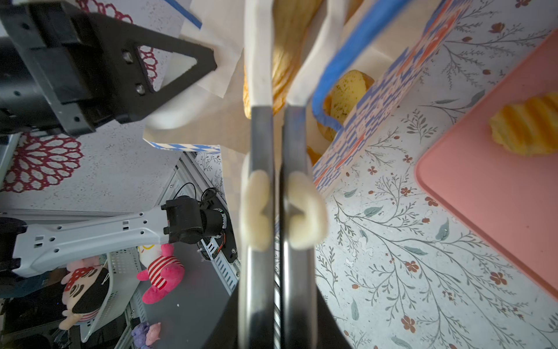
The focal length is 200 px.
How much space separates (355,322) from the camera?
313mm

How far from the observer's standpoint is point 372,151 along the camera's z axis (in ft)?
1.140

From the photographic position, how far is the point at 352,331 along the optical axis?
312 millimetres

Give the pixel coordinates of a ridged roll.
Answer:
[525,126]

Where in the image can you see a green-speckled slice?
[347,90]

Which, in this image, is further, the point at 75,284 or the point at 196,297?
the point at 75,284

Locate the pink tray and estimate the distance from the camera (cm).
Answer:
[497, 196], 25.1 cm

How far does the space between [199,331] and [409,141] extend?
61.4 centimetres

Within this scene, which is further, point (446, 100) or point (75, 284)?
point (75, 284)

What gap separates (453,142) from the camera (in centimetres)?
28.6

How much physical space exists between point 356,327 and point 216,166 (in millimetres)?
474

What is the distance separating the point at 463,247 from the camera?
262mm

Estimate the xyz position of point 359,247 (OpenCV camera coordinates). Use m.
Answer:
(0.139, 0.124, 0.330)

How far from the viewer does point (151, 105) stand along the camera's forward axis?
0.516 feet

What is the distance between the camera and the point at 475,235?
0.845 feet

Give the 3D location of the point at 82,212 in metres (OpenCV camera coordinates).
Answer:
(-0.584, 0.119, 0.582)

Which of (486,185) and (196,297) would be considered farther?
(196,297)

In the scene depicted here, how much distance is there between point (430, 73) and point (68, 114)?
44.6 cm

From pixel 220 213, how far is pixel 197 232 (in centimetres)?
8.7

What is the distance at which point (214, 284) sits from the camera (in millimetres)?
488
